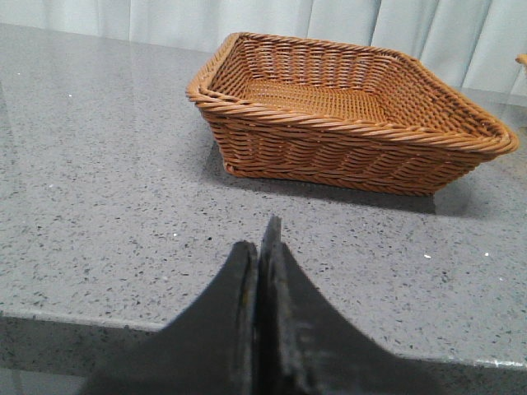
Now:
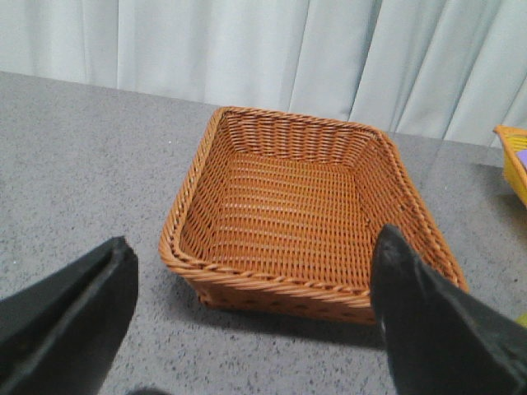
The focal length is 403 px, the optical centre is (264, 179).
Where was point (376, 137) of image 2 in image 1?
[398, 57]
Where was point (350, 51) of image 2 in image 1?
out of view
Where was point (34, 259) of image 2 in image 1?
[51, 137]
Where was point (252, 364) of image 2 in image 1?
[287, 215]
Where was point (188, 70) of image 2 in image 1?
[200, 19]
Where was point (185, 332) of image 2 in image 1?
[214, 190]
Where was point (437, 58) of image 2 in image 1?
out of view
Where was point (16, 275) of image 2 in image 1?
[34, 146]
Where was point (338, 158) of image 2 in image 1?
[358, 84]
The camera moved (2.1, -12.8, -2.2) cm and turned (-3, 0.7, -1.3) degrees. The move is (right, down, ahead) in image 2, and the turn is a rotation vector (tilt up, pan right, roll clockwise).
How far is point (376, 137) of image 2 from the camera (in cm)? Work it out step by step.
Match in image 1: (398, 57)
Lens distortion: small
With the camera's turn undone = (398, 57) rotated by (3, -0.7, 1.3) degrees = (398, 37)
Parallax in y = 37 - 137 = -100 px
Pixels from centre = 37 - 179 = -142 px
Depth = (focal length * move down - pixels from centre * move ahead) / parallax = (403 * (-12.8) - (-142) * (-2.2)) / (-100) = (-5158.4 - 312.4) / (-100) = -5470.8 / (-100) = 54.7 cm
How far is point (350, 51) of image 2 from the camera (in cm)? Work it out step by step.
Match in image 1: out of view, so can't triangulate
Depth ≈ 69.8 cm
